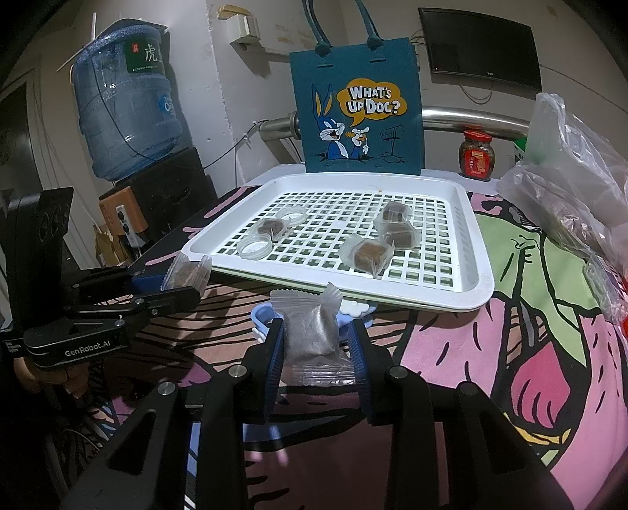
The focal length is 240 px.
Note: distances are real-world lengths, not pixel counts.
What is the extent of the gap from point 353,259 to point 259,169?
21.42 inches

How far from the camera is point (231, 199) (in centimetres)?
48.0

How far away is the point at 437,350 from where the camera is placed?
15.1cm

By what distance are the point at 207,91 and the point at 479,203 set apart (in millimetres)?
655

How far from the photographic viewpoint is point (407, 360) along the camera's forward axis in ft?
0.496

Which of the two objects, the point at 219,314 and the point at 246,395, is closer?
the point at 246,395

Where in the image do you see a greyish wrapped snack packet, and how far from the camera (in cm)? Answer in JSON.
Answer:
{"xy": [310, 332], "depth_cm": 11.1}

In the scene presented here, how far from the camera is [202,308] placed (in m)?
0.226

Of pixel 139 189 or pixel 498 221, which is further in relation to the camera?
pixel 139 189

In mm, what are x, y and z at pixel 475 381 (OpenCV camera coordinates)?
(109, 81, 123)

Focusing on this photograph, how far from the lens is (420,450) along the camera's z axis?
4.1 cm

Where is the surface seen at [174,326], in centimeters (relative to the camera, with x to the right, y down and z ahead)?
(-14.3, 6.4, 20.9)

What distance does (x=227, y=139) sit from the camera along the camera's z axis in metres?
0.535

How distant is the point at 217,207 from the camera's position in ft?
1.501

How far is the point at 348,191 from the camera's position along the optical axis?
37.8 cm

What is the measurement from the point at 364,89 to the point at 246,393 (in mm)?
522

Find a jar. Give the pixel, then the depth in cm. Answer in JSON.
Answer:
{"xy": [477, 154], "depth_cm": 38.1}

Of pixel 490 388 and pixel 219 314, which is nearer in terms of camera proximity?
pixel 490 388

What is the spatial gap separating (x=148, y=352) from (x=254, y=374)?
186 millimetres

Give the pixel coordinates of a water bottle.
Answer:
(125,106)
